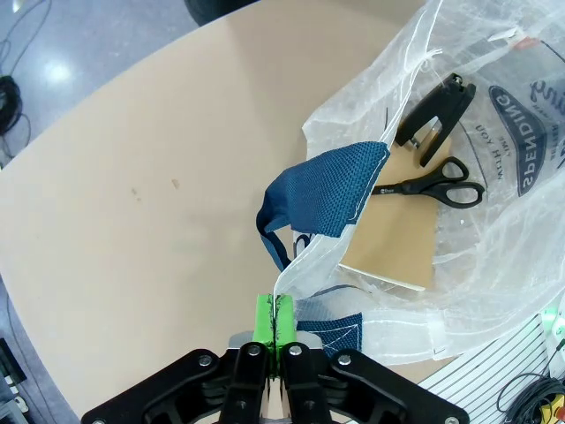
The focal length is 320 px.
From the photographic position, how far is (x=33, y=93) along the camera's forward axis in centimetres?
125.5

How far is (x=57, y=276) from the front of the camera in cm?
38.9

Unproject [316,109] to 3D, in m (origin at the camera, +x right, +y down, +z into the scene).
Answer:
(0.042, -0.133, 0.382)

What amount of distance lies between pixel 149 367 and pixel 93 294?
0.427 ft

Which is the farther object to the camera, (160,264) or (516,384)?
(516,384)

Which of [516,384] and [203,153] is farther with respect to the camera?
[516,384]

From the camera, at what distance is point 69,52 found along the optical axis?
1256 millimetres

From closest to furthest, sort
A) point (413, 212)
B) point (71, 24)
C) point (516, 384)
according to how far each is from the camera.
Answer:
point (413, 212) < point (516, 384) < point (71, 24)

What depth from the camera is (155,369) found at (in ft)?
1.28

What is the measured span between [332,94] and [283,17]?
0.14 metres

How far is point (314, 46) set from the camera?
0.39 m

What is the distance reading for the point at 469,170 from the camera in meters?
0.34

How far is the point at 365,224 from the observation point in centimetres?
33.5

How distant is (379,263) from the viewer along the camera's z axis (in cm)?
33.1

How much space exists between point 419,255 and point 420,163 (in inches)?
4.08

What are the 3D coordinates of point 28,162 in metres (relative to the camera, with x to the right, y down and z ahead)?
(-0.403, -0.087, 0.388)

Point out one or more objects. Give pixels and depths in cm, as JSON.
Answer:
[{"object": "tan spiral notebook", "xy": [397, 238], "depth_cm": 33.5}]

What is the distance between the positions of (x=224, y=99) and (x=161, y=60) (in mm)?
117
